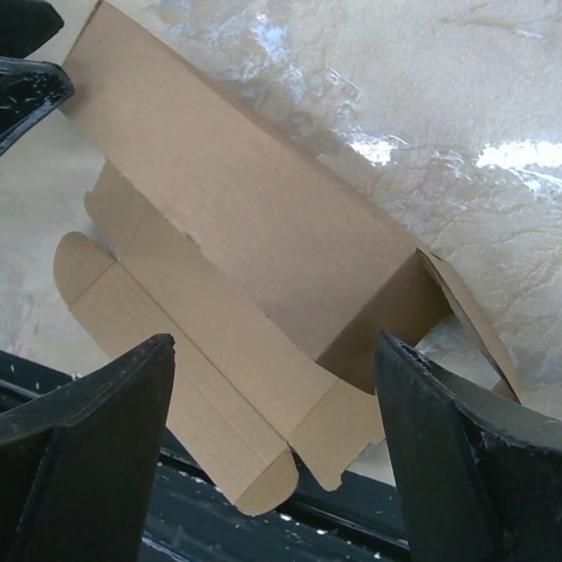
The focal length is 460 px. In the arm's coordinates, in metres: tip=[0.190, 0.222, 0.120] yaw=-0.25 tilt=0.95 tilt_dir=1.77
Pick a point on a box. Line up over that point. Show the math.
Box: pixel (247, 252)
Where the gripper would land: (277, 342)
Error right in the image: about -0.014 m
Error up in the image: about 0.030 m
Image right, in the arm's axes = (cos(yaw), sin(yaw)) = (cos(-0.25), sin(-0.25)) = (0.969, -0.247)
Image up, in the arm's axes = (-sin(yaw), cos(yaw)) = (0.247, 0.969)
Move = error right * image right + error up * image up = -0.014 * (0.969, -0.247) + 0.030 * (0.247, 0.969) = (-0.006, 0.033) m
New position = tip + move = (0.190, 0.222) + (-0.006, 0.033) = (0.184, 0.255) m
Length of the move = sqrt((-0.006)^2 + 0.033^2) = 0.034 m
Already lined up (within 0.02 m)? 0.034 >= 0.02, so no
